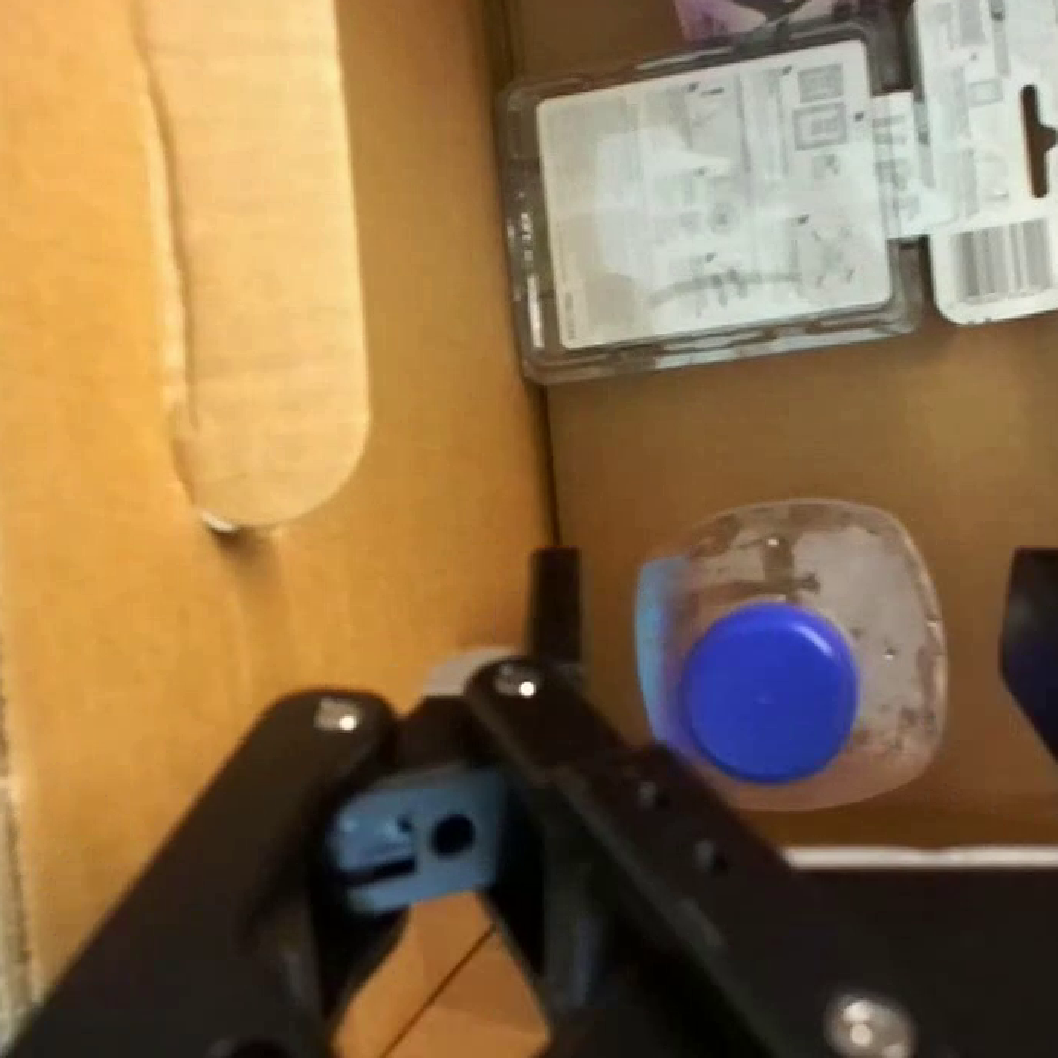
From this vantage point, how far off is the blue cap?

It's roughly 18.7 cm from the lens.

Give me the width of the blue cap, please.

About 3.0 cm across.

